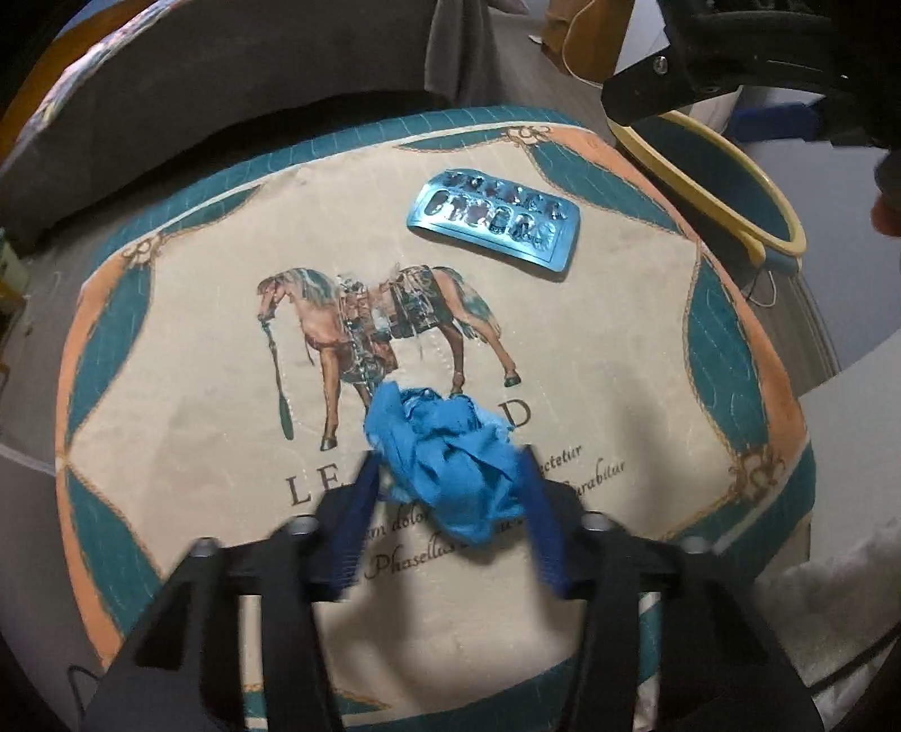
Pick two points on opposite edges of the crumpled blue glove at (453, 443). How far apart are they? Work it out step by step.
Physical size ≈ 3.9 cm
Edges: (419, 503), (476, 405)
Size in the image = √((476 - 419)² + (503 - 405)²) = 113 px
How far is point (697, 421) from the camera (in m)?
0.14
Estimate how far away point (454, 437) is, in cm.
11.1
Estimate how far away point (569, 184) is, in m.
0.21
